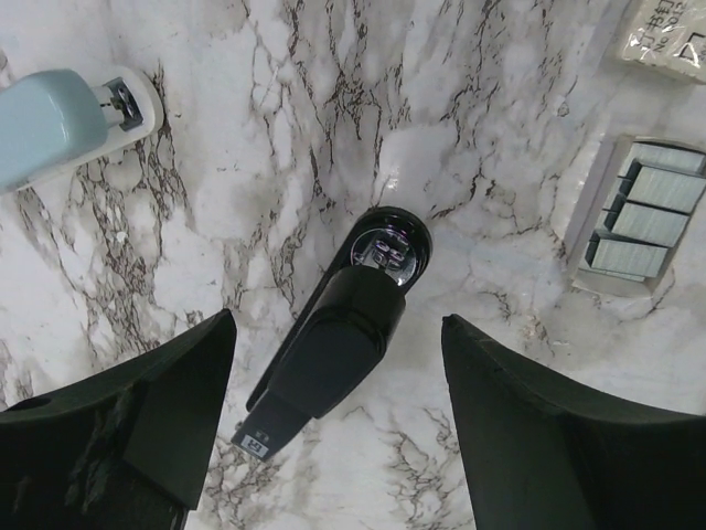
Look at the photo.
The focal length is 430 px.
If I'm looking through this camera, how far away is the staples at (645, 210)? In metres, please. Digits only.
0.152
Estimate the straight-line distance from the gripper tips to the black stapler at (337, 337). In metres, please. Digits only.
0.013
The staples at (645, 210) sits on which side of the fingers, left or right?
right
